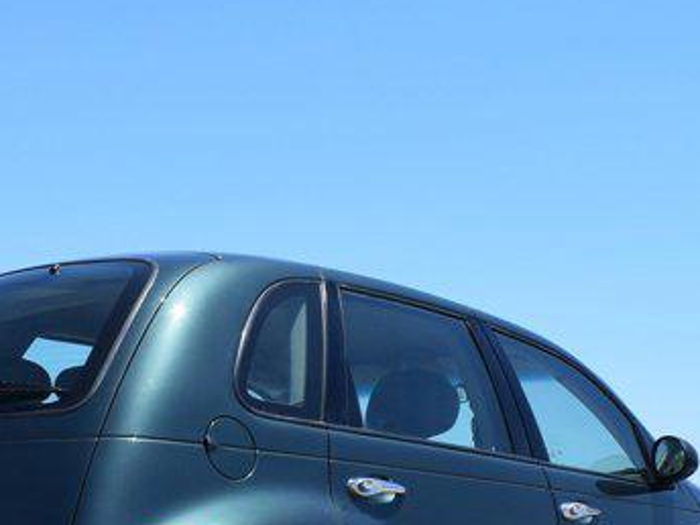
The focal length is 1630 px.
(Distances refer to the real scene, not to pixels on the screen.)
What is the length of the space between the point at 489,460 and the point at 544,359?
2.98ft

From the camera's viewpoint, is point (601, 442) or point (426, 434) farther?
point (601, 442)

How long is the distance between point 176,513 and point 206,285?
75 cm

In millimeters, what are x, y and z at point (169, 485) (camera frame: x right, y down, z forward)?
(-438, 542, 3930)

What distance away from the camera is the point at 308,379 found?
4.54 m

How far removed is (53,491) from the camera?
153 inches

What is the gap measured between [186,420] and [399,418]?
3.10ft

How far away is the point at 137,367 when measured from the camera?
4.08 metres

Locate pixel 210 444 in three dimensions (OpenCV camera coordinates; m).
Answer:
(-0.35, 0.46, 4.08)

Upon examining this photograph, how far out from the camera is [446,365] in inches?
208

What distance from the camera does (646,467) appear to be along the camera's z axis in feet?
19.9

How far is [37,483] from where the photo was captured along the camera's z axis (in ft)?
12.8

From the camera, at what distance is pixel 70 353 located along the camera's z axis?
424cm

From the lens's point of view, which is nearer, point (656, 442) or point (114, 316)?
point (114, 316)

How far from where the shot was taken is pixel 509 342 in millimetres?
5714

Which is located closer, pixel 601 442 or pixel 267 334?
pixel 267 334

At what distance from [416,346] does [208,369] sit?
1079 millimetres

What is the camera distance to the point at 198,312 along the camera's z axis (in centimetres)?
432

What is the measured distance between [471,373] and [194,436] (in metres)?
1.54

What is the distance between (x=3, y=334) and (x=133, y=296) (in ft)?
1.56

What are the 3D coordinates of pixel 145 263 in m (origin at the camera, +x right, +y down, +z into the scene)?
(-0.56, 0.00, 4.47)
